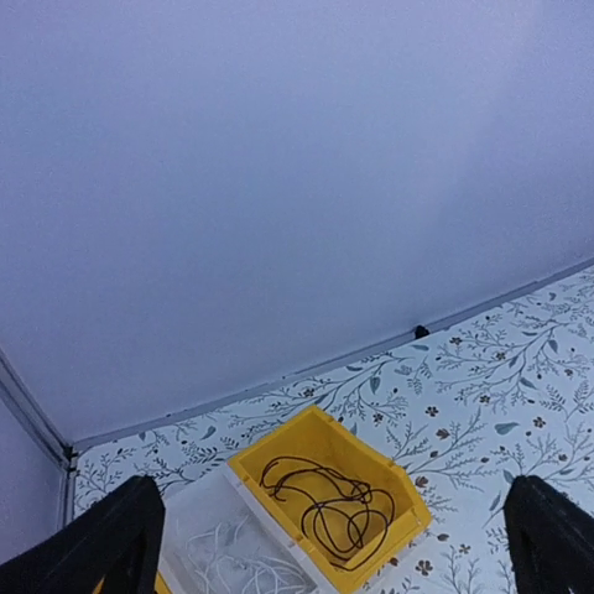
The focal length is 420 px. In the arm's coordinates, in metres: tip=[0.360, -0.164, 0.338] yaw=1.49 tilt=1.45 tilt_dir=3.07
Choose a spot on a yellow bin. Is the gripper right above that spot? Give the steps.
Yellow bin: at (309, 436)
Going straight down, the gripper lands: below the picture
Gap right in the picture ~ -0.059 m
Gap up in the picture ~ 0.249 m
Picture right, in the arm's axes = (cos(yaw), sin(yaw)) = (cos(1.49), sin(1.49)) = (0.081, 0.997)
Picture up, in the arm's axes = (-sin(yaw), cos(yaw)) = (-0.997, 0.081)
Move = gap right * picture right + gap up * picture up = -0.059 * (0.081, 0.997) + 0.249 * (-0.997, 0.081) = (-0.253, -0.039) m
Target = tip + move = (0.360, -0.164) + (-0.253, -0.039) = (0.107, -0.203) m
Length of the move = sqrt((-0.253)**2 + (-0.039)**2) = 0.256 m
Lined up (within 0.02 m)? 0.256 >= 0.02, so no
